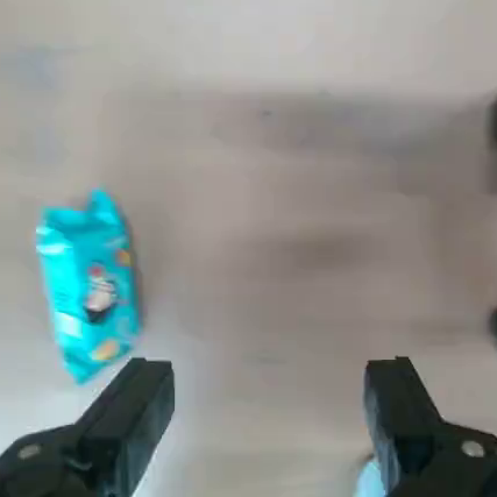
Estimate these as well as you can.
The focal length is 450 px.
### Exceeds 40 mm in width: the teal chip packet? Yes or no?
Yes

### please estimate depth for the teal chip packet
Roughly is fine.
287 mm

